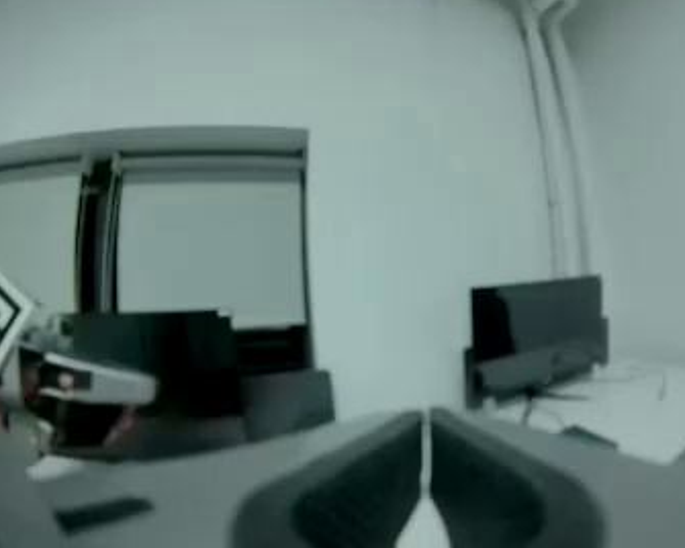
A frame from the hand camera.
Query: Between the spot at pixel (448, 199) and the spot at pixel (407, 37), what's the distance in m?
Result: 0.766 meters
Query: how far away is the spot at pixel (436, 148) from the camera in this shot
[m]
Result: 1.123 meters
Query: i need the depth for the spot at pixel (178, 234)
[m]
Result: 1.135 meters
Query: Is the spot at pixel (598, 383) more distant from the camera than 0.73 meters? (yes/no)
Result: yes
Query: Tell me the distance from the camera to the spot at pixel (448, 199). [m]
Result: 1.122 meters
